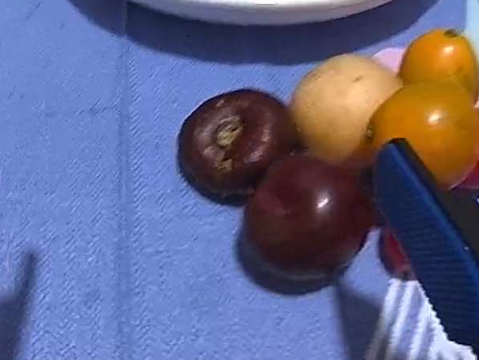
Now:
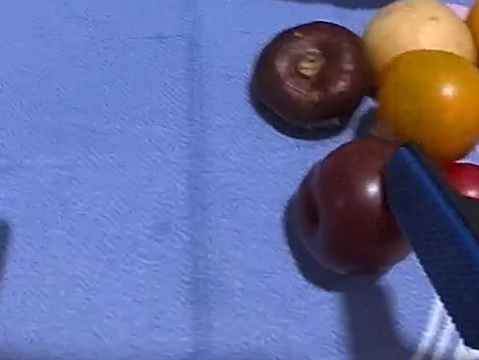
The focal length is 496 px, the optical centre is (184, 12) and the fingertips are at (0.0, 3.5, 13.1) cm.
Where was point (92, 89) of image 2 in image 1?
[30, 165]
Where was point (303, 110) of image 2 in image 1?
[219, 180]
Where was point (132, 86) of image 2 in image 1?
[66, 161]
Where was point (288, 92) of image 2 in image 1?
[208, 162]
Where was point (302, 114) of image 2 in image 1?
[219, 183]
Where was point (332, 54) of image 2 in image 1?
[251, 122]
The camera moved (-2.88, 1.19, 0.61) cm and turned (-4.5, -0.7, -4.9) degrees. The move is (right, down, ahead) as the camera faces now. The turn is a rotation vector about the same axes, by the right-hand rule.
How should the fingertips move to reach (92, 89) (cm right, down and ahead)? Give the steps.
In image 1: (30, 165)
Lens distortion: too large to triangulate
Depth by eye ≈ 18.3 cm
Right of the camera = (x - centre x) * depth / focal length = (92 - 184) * 18.3 / 496 = -3.4 cm
Down from the camera = (y - centre y) * depth / focal length = (89 - 12) * 18.3 / 496 = 2.8 cm
Offset = (right, down, depth) - fingertips = (-3.4, 2.8, 18.3) - (0.0, 3.5, 13.1) = (-3.4, -0.7, 5.2) cm
Between the fingers? no
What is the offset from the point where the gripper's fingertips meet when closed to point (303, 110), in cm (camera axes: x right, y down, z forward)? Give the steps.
In image 1: (219, 180)
Lens distortion: small
Without the rotation = (219, 180) rotated by (4.5, 0.7, 4.9) degrees = (212, 140)
Shift in x = 212 - 303 = -91 px
Pixels from centre = 212 - 184 = 28 px
Depth = (focal length * move right - pixels from centre * move ahead) / shift = (496 * (-2.88) - 28 * 0.61) / (-91) = (-1428.48 - 17.08) / (-91) = -1445.56 / (-91) = 15.9 cm
Right of the camera ≈ 3.9 cm
Down from the camera ≈ 3.3 cm
Offset = (right, down, depth) - fingertips = (3.9, 3.3, 15.9) - (0.0, 3.5, 13.1) = (3.9, -0.2, 2.8) cm
Between the fingers? no
